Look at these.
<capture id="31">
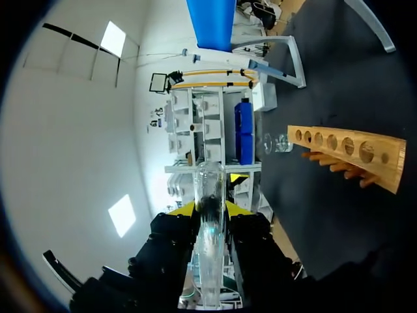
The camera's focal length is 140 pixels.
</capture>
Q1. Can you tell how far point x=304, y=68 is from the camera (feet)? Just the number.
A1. 0.8

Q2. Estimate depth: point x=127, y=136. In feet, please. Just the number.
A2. 7.2

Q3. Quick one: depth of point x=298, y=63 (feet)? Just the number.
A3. 0.8

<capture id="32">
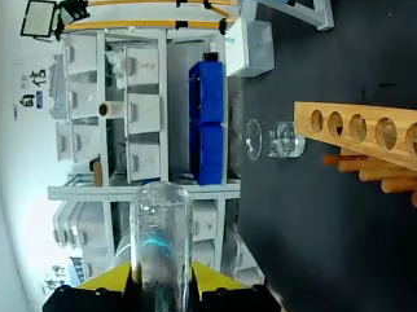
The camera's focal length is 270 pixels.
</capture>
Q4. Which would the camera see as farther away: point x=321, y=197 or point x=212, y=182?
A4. point x=212, y=182

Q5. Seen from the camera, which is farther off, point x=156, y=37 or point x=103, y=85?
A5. point x=156, y=37

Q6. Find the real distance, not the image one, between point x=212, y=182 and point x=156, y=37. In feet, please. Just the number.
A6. 4.1

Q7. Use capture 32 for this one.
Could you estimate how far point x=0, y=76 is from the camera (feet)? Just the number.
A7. 6.4

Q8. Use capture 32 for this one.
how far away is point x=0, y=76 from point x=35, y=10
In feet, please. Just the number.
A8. 3.6

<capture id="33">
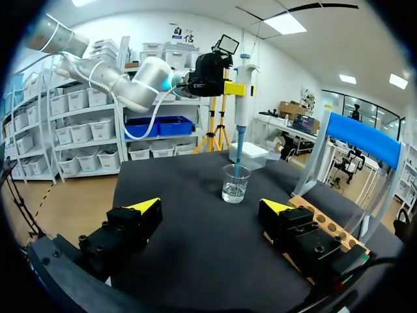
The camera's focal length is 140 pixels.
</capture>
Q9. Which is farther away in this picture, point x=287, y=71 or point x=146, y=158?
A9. point x=287, y=71

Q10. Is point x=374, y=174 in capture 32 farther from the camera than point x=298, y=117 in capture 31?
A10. No

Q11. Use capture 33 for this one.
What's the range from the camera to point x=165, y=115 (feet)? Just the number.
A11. 6.6

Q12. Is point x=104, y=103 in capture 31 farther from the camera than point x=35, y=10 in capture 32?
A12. Yes

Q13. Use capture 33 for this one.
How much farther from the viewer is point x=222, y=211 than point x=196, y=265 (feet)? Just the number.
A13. 0.4

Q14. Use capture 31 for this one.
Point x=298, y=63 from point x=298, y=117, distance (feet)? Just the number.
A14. 0.5

